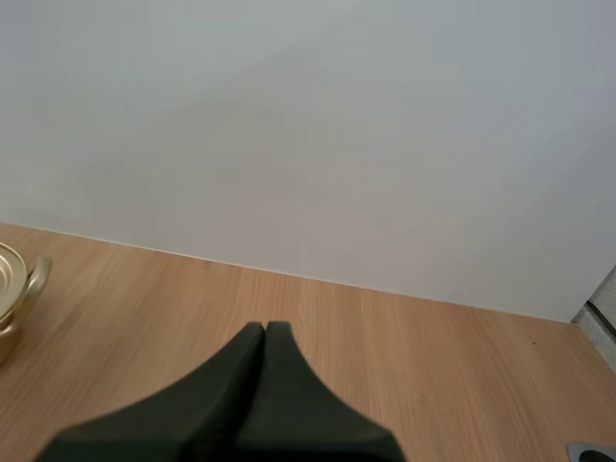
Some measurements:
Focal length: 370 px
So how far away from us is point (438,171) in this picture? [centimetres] approx. 42.8 cm
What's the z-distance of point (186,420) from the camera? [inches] approx. 2.1 in
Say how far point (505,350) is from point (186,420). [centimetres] approx. 51.1 cm
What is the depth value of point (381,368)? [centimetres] approx. 41.5 cm
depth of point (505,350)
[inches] approx. 18.6 in
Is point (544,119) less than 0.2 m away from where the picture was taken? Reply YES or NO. NO
